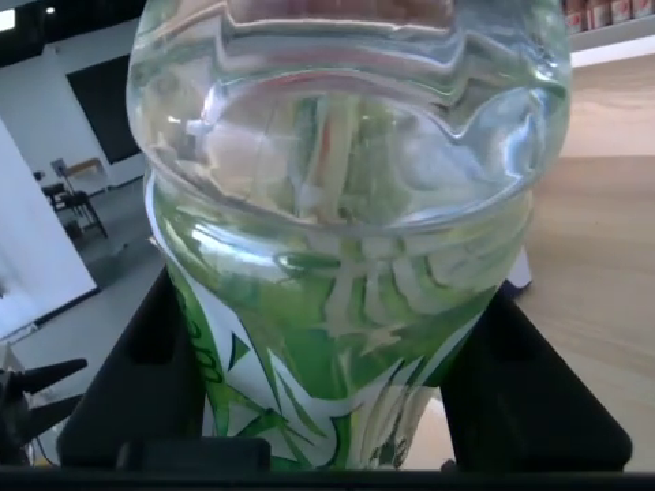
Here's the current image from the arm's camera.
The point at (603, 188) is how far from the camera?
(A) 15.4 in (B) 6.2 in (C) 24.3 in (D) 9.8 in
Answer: C
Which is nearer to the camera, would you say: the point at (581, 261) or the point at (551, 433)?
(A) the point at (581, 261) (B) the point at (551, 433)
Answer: B
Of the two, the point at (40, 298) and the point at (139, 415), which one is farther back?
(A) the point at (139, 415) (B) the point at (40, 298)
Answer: B
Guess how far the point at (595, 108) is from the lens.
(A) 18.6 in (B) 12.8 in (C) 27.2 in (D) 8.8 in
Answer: C
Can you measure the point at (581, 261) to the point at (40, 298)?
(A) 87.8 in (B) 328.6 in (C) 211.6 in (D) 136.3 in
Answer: D
